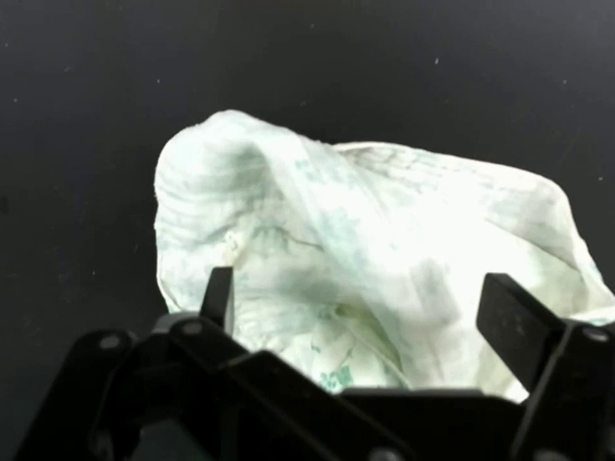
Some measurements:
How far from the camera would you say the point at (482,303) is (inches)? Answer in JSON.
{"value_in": 7}

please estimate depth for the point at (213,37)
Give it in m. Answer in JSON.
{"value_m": 0.18}

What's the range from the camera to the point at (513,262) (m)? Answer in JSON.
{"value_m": 0.20}

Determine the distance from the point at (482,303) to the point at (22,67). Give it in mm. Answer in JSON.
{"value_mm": 204}

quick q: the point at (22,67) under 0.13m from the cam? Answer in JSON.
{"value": false}

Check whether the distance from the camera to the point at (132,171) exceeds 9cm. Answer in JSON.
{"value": true}

